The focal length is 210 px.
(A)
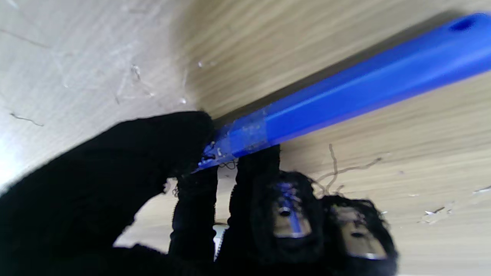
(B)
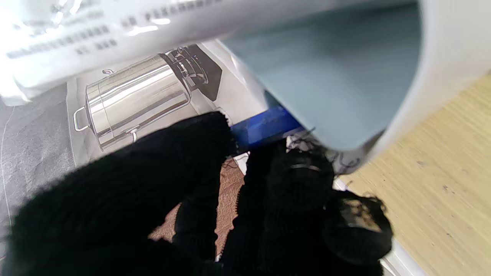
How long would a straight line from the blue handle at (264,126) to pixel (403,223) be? That's roughly 0.277 meters.
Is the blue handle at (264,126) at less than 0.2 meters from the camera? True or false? true
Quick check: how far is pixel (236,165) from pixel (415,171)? Roughly 0.313 meters in a straight line.
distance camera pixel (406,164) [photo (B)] That's 0.200 meters.
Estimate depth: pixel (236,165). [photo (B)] I'd estimate 0.454 meters.
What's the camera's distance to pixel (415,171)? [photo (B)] Its depth is about 0.196 meters.
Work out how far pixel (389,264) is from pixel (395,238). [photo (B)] Roughly 0.074 meters in a straight line.
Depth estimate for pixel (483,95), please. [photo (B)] 0.117 meters, roughly.
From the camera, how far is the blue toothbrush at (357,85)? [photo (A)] Its depth is about 0.063 meters.
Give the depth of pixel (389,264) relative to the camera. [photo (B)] Close to 0.335 meters.
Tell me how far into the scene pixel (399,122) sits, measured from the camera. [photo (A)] 0.075 meters.
